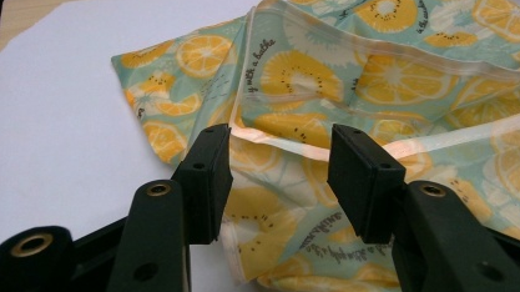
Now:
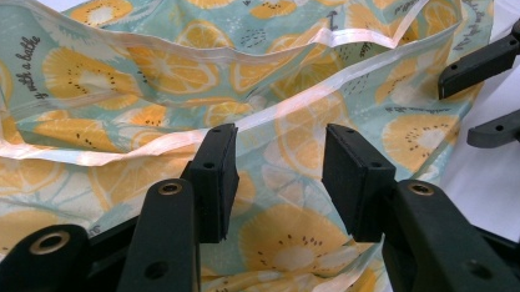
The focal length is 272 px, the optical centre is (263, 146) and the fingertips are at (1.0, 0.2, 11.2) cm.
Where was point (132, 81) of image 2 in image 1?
[339, 87]
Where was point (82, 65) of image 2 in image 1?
[299, 67]
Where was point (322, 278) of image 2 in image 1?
out of view
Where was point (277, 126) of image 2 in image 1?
[493, 144]
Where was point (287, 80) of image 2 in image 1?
[466, 108]
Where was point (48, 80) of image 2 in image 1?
[263, 77]
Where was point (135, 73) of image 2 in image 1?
[351, 79]
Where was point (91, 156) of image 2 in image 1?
[312, 149]
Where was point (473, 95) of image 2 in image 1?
out of view
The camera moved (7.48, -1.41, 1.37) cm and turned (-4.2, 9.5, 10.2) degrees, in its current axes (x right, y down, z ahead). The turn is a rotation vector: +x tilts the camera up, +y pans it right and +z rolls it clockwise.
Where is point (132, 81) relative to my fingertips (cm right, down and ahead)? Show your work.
Same point in image 1: (339, 87)
Lens distortion: small
Corrected for the turn = (339, 87) rotated by (4.2, -9.5, -10.2) degrees = (280, 59)
Shift in x = 280 - 132 = 148 px
Pixels from centre = 280 - 263 = 17 px
Depth = (focal length * move right - pixels from centre * move ahead) / shift = (272 * 7.48 - 17 * 1.37) / 148 = (2034.56 - 23.29) / 148 = 2011.27 / 148 = 13.6 cm
Right of the camera = (x - centre x) * depth / focal length = (132 - 263) * 13.6 / 272 = -6.5 cm
Down from the camera = (y - centre y) * depth / focal length = (81 - 146) * 13.6 / 272 = -3.2 cm
From the fingertips = (right, down, depth) - fingertips = (-6.5, -3.2, 13.6) - (1.0, 0.2, 11.2) = (-7.5, -3.4, 2.4) cm
Between the fingers? no
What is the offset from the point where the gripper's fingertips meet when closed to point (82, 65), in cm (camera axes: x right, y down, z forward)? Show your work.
Same point in image 1: (299, 67)
Lens distortion: small
Corrected for the turn = (299, 67) rotated by (4.2, -9.5, -10.2) degrees = (238, 44)
Shift in x = 238 - 82 = 156 px
Pixels from centre = 238 - 263 = -25 px
Depth = (focal length * move right - pixels from centre * move ahead) / shift = (272 * 7.48 - (-25) * 1.37) / 156 = (2034.56 - (-34.25)) / 156 = 2068.81 / 156 = 13.3 cm
Right of the camera = (x - centre x) * depth / focal length = (82 - 263) * 13.3 / 272 = -8.9 cm
Down from the camera = (y - centre y) * depth / focal length = (65 - 146) * 13.3 / 272 = -4.0 cm
From the fingertips = (right, down, depth) - fingertips = (-8.9, -4.0, 13.3) - (1.0, 0.2, 11.2) = (-9.9, -4.2, 2.1) cm
Between the fingers? no
